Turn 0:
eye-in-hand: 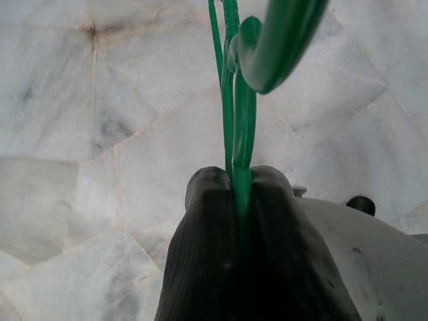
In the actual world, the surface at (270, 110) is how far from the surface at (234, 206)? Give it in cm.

About 60.3 centimetres, straight-line.

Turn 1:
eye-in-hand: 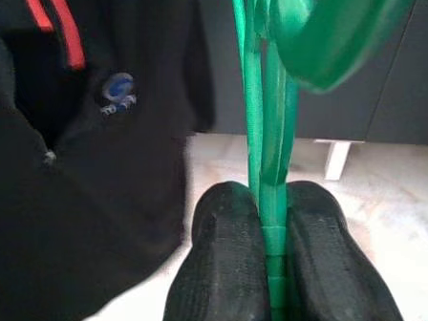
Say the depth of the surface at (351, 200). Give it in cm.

About 101.1 centimetres.

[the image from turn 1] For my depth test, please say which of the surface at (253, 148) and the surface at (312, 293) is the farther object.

The surface at (253, 148) lies farther out.

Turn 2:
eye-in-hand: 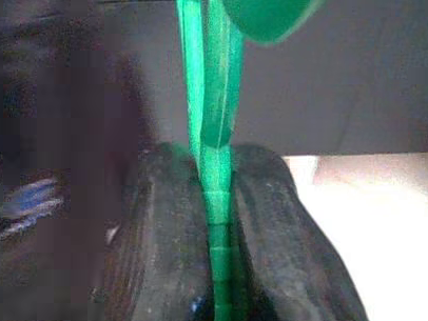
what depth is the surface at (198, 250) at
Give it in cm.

Depth: 6.3 centimetres.

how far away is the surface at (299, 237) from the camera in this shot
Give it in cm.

It's roughly 6.6 centimetres from the lens.

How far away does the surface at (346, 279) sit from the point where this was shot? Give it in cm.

6.5 centimetres from the camera.

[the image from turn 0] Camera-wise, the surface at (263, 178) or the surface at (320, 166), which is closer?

It's the surface at (263, 178).

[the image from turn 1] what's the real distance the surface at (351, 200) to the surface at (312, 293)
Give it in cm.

My estimate is 101.7 centimetres.

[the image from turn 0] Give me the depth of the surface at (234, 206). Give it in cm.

6.9 centimetres, roughly.

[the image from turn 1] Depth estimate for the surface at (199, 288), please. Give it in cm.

6.0 centimetres from the camera.

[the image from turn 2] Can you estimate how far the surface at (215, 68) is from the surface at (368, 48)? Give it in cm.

Straight line: 62.6 centimetres.

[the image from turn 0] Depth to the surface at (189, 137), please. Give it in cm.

I'd say 65.4 centimetres.

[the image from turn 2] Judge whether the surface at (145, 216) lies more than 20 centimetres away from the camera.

No

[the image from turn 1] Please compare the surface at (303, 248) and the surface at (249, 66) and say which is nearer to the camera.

The surface at (303, 248), by the look of it.

